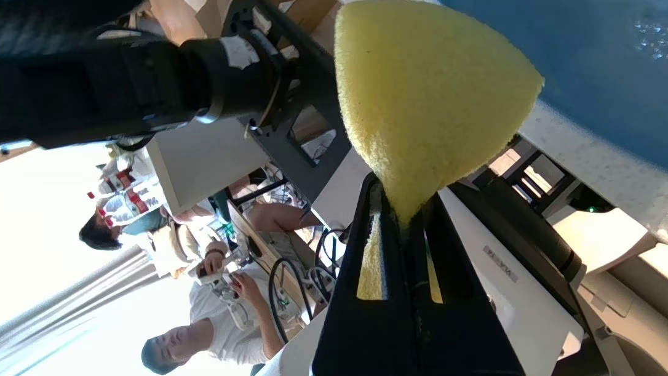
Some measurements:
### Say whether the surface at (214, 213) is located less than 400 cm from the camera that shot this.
Yes

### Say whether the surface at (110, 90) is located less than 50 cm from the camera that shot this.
Yes

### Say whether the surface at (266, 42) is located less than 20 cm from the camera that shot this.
No

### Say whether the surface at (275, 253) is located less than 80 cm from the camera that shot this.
No

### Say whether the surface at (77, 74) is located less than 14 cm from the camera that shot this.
No

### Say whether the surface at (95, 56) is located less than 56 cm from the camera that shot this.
Yes

